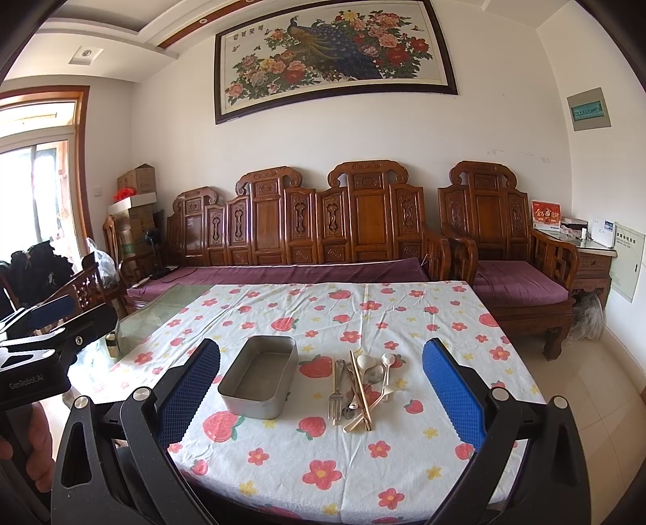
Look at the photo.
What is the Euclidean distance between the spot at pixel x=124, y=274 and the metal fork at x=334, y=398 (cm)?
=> 191 centimetres
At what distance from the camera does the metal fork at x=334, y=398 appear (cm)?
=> 43 centimetres
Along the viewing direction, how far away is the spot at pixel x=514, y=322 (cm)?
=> 87 centimetres
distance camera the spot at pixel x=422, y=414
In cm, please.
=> 37 centimetres
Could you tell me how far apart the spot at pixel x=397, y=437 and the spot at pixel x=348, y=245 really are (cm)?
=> 133 centimetres
